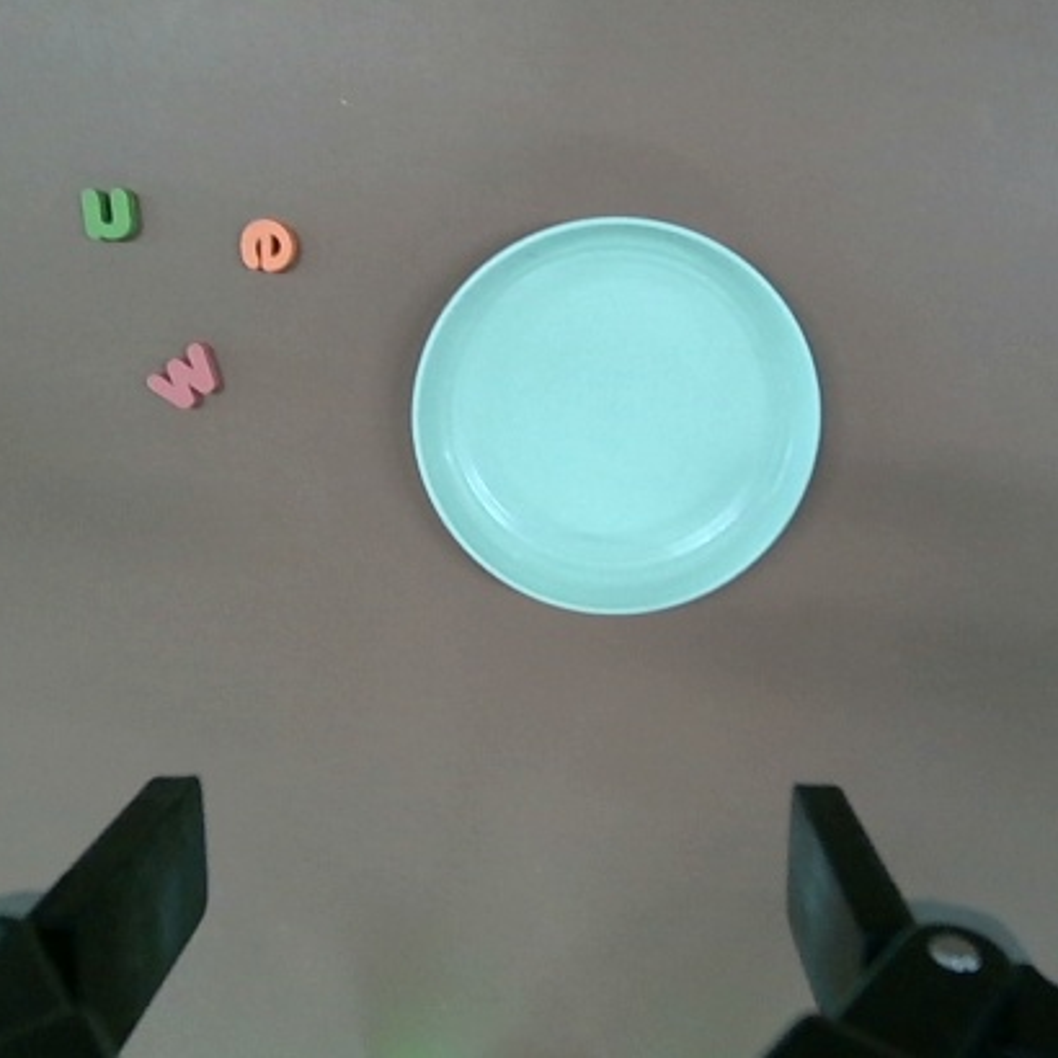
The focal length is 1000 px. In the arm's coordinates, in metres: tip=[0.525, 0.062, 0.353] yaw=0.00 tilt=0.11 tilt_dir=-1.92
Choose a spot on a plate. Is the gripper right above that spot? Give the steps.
Plate: pixel (620, 411)
Spot straight below the gripper: (569, 409)
Offset right in the picture ≈ 0.027 m
Offset up in the picture ≈ -0.001 m
Picture right, in the arm's axes = (cos(yaw), sin(yaw)) = (cos(0.00), sin(0.00)) = (1.000, 0.000)
Picture up, in the arm's axes = (-sin(yaw), cos(yaw)) = (0.000, 1.000)
Move = offset right · picture right + offset up · picture up = 0.027 · (1.000, 0.000) + (-0.001) · (0.000, 1.000) = (0.027, -0.001) m
Target = tip + move = (0.525, 0.062) + (0.027, -0.001) = (0.552, 0.061) m
Distance to move = √(0.027² + (-0.001)²) = 0.027 m
Lined up (within 0.02 m)? 0.027 ≥ 0.02, so no
